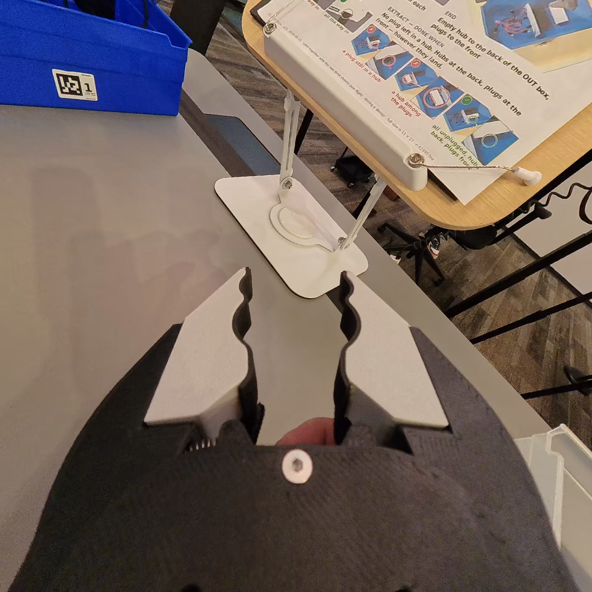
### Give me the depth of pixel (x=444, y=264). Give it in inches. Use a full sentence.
From the viewpoint of this photo, pixel (x=444, y=264) is 88.6 in away.

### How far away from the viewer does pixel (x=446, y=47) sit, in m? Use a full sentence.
Pixel (x=446, y=47) lies at roughly 0.211 m from the camera.

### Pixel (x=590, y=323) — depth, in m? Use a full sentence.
In camera coordinates, pixel (x=590, y=323) has a depth of 2.898 m.

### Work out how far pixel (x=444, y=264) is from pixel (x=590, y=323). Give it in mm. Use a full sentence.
From pixel (x=444, y=264) to pixel (x=590, y=323) it is 2274 mm.

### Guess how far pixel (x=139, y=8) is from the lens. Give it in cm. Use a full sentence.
Along the camera's viewing axis, pixel (x=139, y=8) is 38.2 cm out.

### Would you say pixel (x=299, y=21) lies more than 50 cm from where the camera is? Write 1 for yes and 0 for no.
0

